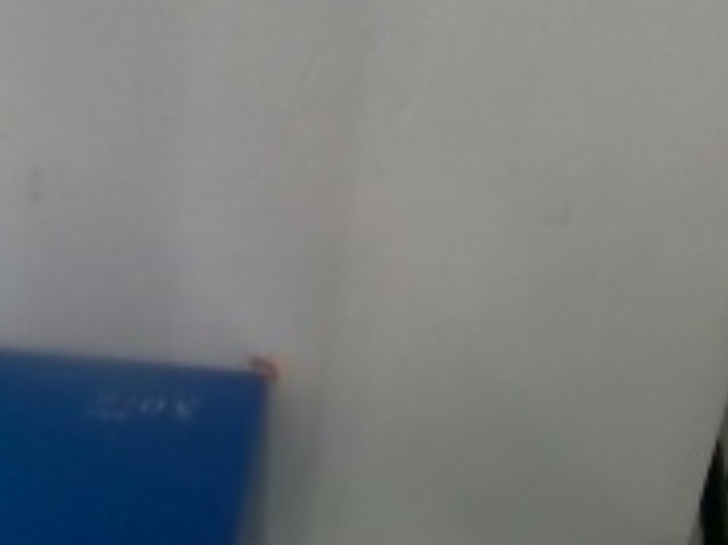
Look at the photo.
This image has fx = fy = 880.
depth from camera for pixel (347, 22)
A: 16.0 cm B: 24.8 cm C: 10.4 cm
B: 24.8 cm
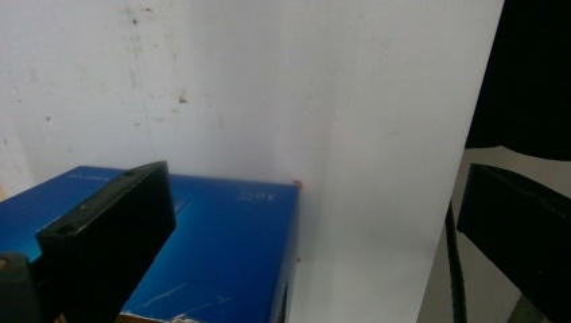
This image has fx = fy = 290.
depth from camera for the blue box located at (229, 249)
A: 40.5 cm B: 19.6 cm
B: 19.6 cm
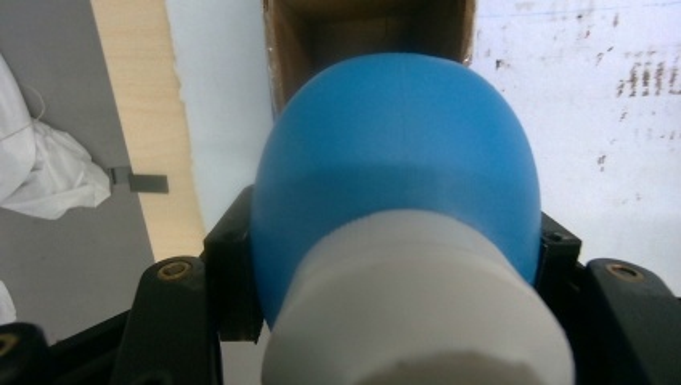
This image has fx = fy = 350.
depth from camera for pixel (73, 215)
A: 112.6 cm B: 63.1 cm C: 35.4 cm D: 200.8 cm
A: 112.6 cm
